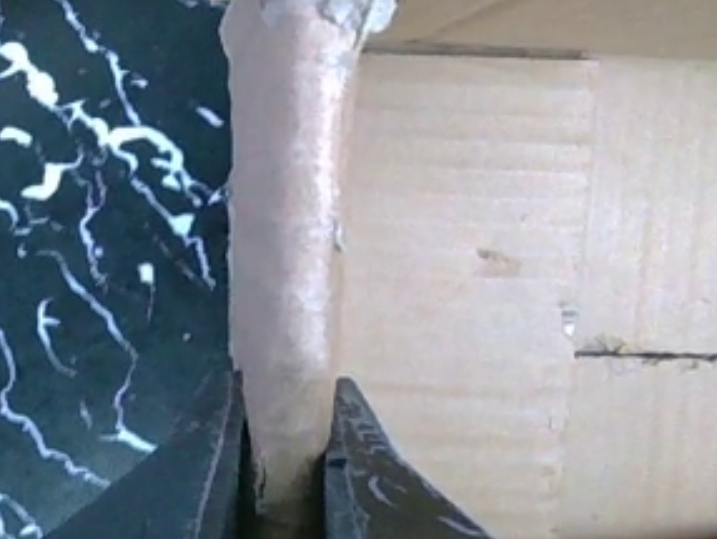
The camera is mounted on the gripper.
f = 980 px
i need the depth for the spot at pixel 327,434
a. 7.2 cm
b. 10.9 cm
b. 10.9 cm

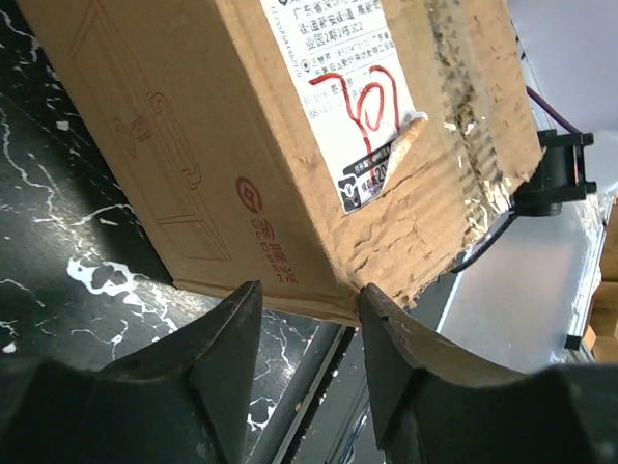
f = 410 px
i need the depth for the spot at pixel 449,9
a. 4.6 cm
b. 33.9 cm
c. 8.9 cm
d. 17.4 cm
d. 17.4 cm

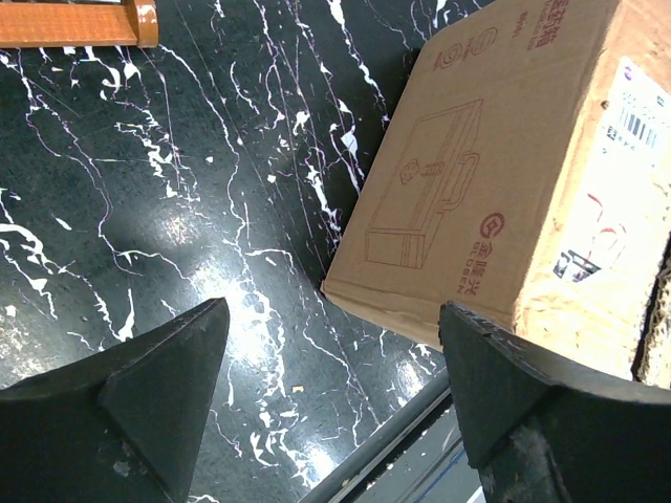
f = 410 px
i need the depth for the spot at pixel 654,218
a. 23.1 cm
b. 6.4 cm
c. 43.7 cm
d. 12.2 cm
a. 23.1 cm

